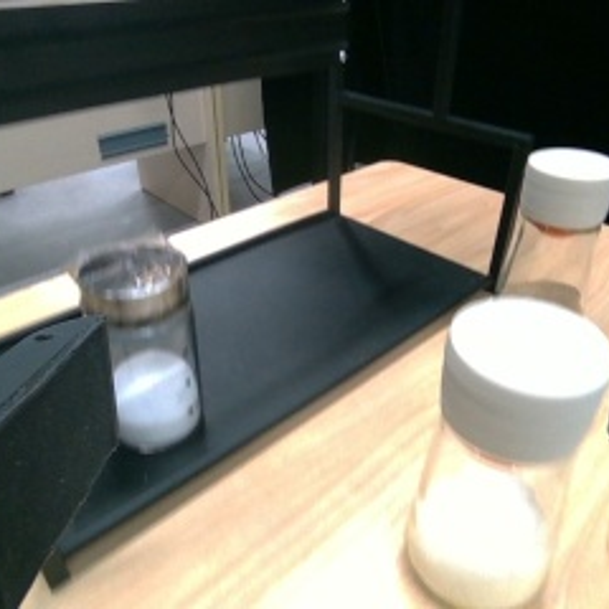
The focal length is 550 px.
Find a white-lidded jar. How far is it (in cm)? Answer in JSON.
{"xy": [572, 176], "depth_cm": 33.9}
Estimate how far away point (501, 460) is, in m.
0.195
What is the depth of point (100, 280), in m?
0.272
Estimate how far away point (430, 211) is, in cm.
61.6
